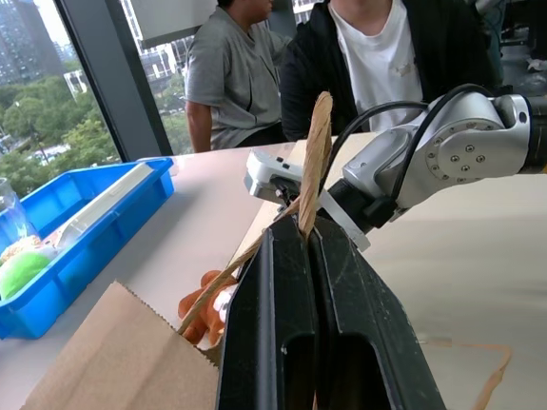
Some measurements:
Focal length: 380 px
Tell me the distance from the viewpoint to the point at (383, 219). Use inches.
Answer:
11.2
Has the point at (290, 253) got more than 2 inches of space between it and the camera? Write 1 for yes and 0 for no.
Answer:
1
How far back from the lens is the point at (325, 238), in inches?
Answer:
3.1
